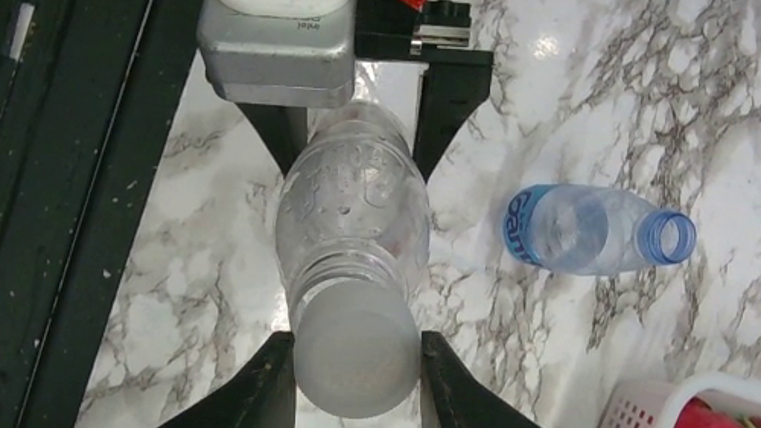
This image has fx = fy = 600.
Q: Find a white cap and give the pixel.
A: [358, 363]
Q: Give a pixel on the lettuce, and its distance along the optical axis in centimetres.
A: no lettuce visible
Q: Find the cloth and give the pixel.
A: no cloth in this image
